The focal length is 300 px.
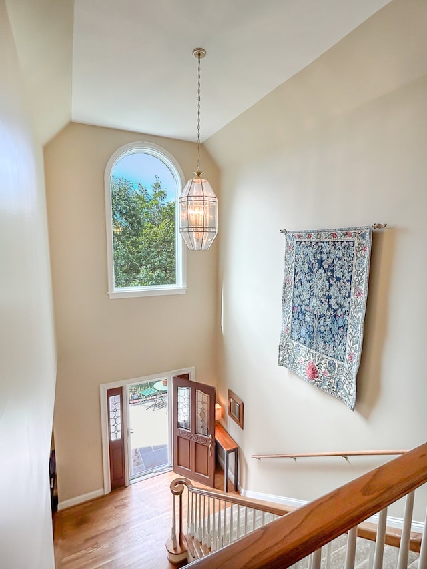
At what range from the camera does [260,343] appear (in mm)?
3963

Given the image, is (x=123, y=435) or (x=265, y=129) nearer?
(x=265, y=129)

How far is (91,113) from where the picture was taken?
3.57 m

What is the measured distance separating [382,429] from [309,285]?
137 cm

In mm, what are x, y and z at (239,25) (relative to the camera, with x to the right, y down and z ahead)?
(185, -1822, 2086)

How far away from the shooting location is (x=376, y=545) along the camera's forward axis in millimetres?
827

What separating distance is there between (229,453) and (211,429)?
0.47 meters

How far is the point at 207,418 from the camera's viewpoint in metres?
4.89

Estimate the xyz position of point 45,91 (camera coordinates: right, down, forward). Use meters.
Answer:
(-1.44, -1.65, 2.53)

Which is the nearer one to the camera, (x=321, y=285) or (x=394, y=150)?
(x=394, y=150)

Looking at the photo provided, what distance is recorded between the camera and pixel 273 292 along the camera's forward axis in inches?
144

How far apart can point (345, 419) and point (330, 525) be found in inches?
94.6

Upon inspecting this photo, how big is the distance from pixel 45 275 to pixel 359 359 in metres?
3.15

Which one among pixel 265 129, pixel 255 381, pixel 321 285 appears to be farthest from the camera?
pixel 255 381

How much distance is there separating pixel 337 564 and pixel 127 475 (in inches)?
153

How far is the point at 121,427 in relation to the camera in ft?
15.8

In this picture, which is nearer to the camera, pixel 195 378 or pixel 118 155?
pixel 118 155

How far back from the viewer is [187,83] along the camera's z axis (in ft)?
9.45

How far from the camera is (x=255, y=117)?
11.2 ft

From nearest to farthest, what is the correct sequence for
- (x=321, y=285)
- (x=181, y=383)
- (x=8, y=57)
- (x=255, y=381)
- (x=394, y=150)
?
(x=8, y=57) < (x=394, y=150) < (x=321, y=285) < (x=255, y=381) < (x=181, y=383)

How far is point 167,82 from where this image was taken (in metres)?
2.87

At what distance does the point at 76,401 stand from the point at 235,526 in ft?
8.88

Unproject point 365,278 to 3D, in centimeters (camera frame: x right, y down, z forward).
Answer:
(124, -5, 241)
